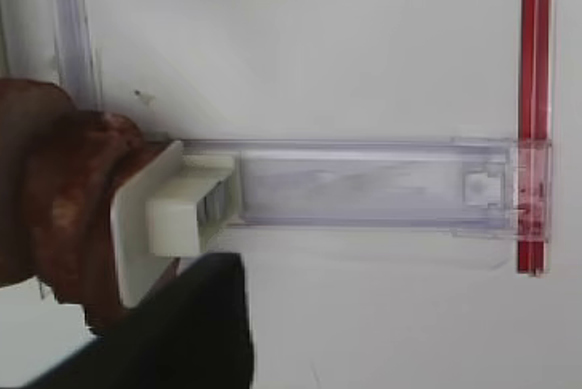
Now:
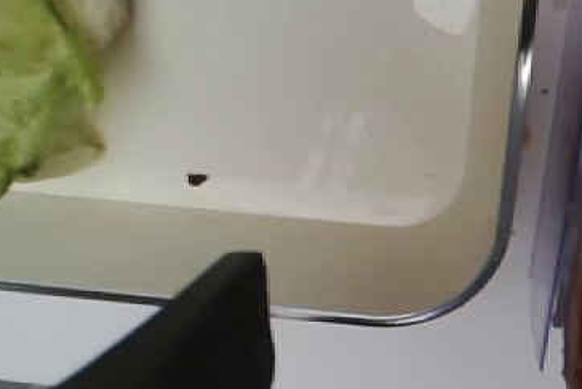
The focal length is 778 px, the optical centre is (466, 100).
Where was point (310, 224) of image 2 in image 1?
out of view
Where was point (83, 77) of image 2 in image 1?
out of view
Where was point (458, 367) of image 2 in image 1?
[51, 334]
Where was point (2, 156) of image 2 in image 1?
out of view
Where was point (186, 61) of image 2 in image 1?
out of view
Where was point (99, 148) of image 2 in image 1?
out of view
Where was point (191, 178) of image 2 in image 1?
out of view
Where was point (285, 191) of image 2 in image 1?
out of view
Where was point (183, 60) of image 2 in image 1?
out of view
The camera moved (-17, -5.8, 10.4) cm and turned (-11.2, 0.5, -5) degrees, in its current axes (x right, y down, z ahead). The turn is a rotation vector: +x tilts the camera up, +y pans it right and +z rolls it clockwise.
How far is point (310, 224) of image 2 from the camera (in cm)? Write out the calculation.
Same point in image 1: out of view, so can't triangulate
Estimated depth ≈ 19.7 cm
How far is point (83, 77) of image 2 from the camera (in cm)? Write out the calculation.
Same point in image 1: out of view, so can't triangulate
Estimated depth ≈ 16.1 cm
